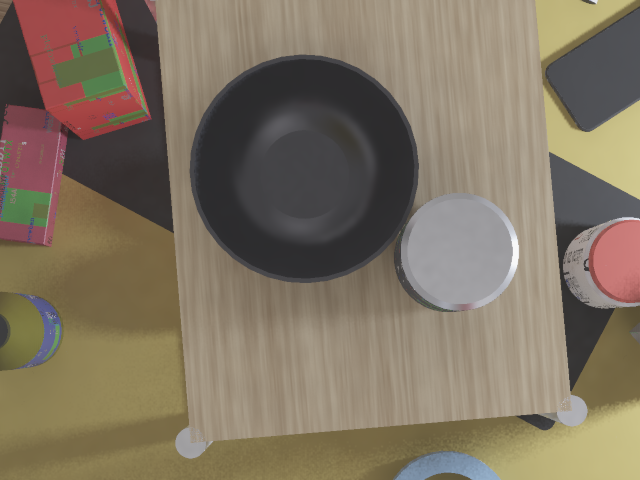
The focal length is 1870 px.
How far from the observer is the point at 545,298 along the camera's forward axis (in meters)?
1.277

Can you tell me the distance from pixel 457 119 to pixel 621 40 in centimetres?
38.0

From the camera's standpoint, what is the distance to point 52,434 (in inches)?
63.16

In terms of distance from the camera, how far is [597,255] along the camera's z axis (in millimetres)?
1462

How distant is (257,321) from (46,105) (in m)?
0.251

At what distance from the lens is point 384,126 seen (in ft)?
4.120

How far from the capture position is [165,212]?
1.613 meters

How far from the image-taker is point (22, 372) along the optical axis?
160.7 centimetres

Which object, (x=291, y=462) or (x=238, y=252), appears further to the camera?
(x=291, y=462)

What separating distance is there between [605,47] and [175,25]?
1.562ft

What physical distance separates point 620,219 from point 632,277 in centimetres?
5.0

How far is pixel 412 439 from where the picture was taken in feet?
5.264

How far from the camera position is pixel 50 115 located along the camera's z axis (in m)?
1.574

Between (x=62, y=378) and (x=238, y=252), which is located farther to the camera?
(x=62, y=378)

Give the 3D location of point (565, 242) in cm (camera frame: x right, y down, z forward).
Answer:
(21.2, 0.2, 161.2)

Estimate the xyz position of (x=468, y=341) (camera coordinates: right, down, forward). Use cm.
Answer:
(10.1, 6.9, 127.5)

